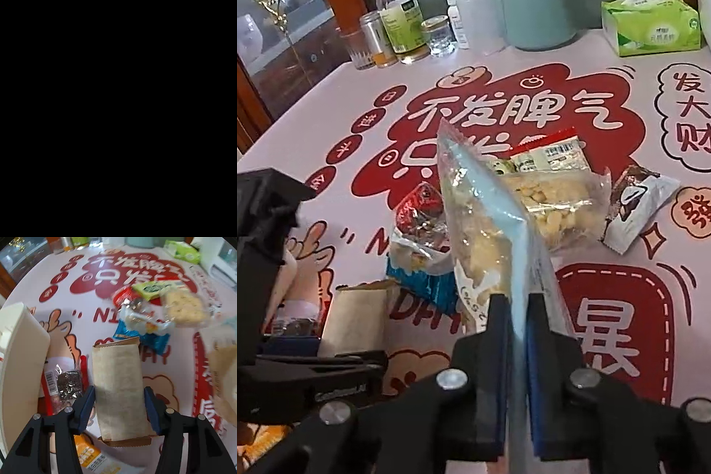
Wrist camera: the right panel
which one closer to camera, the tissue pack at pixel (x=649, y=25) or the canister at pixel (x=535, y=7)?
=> the tissue pack
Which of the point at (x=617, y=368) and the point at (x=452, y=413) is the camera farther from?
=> the point at (x=617, y=368)
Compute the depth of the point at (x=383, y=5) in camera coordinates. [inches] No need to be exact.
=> approximately 23in
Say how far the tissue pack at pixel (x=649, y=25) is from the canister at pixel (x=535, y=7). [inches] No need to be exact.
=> approximately 7in
